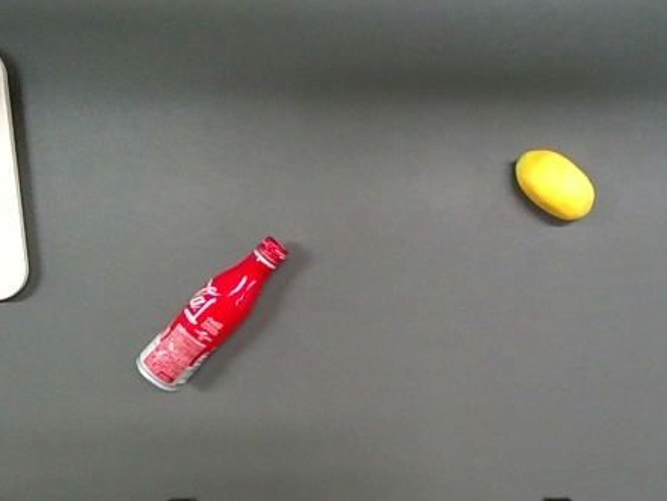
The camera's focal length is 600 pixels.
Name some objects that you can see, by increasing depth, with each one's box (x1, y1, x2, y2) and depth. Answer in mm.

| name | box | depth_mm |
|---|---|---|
| yellow lemon | [515, 149, 595, 220] | 534 |
| red bottle | [136, 237, 288, 391] | 544 |

